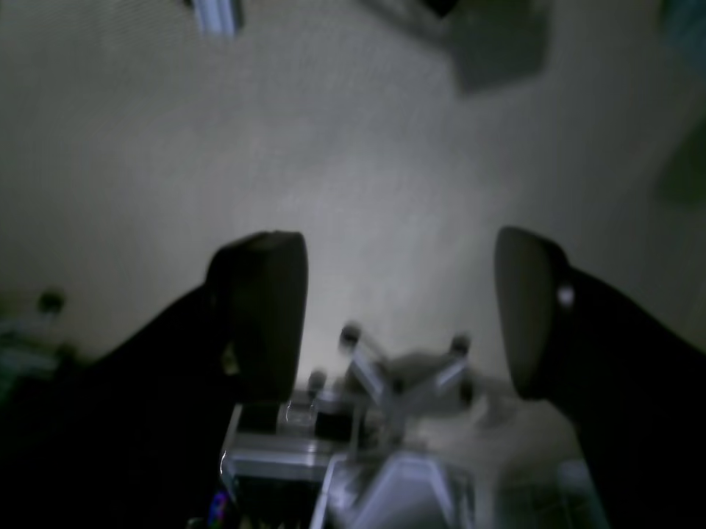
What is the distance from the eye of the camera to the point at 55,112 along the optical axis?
0.698 ft

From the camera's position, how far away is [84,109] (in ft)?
0.690

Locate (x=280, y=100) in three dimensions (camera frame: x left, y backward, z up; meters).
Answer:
(0.034, -0.197, 0.078)

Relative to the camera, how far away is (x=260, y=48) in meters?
0.185

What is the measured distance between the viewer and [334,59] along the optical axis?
0.183 meters

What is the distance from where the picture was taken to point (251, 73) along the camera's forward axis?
19.1 cm

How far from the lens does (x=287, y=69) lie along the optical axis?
18.8cm

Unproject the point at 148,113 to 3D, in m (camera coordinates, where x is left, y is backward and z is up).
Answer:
(0.099, -0.208, 0.074)

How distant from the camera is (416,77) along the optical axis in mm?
183

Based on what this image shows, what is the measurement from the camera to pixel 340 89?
19.1 centimetres

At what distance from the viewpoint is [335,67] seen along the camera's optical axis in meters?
0.185

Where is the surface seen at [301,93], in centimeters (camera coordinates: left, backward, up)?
(2.4, -19.4, 8.1)
